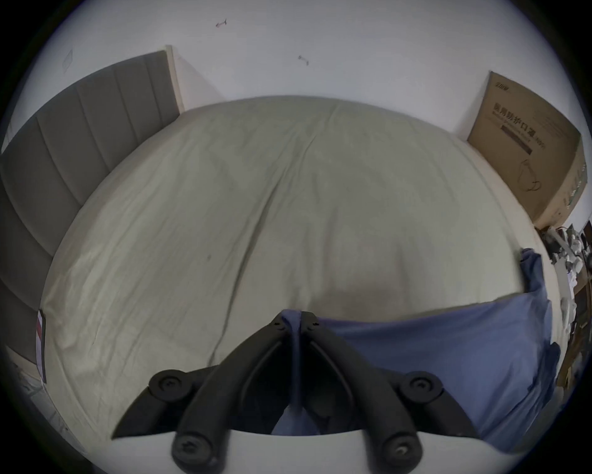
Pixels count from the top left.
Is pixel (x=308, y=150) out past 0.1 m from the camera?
yes
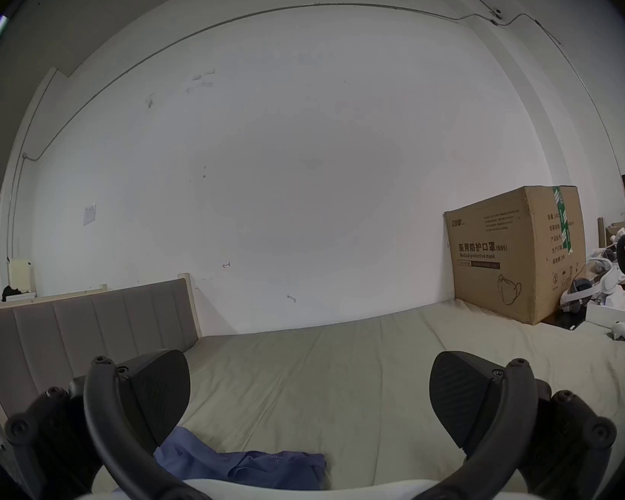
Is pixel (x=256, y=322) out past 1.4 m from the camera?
no
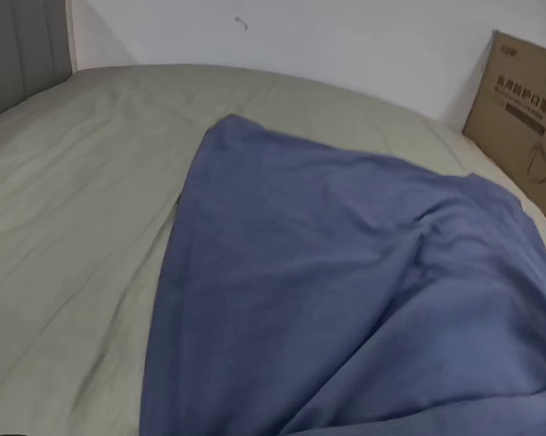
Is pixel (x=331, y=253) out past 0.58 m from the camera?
no
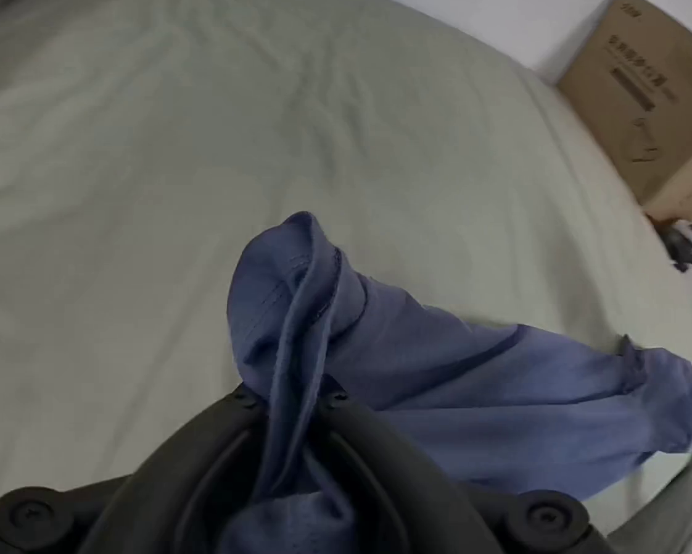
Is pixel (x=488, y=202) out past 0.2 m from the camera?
yes
